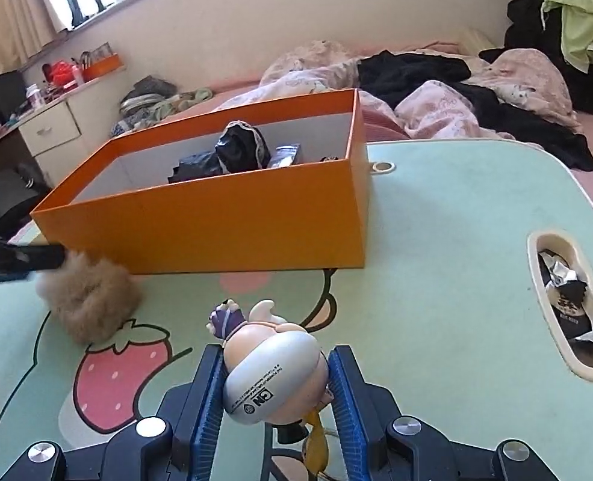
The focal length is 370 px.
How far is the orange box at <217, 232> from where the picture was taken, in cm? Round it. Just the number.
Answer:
20
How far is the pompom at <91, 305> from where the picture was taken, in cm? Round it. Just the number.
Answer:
19
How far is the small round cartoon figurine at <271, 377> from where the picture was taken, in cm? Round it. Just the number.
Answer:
9
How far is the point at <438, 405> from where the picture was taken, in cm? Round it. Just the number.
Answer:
13
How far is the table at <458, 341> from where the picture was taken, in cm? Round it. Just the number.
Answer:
15
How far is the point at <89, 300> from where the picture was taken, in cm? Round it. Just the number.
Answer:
19
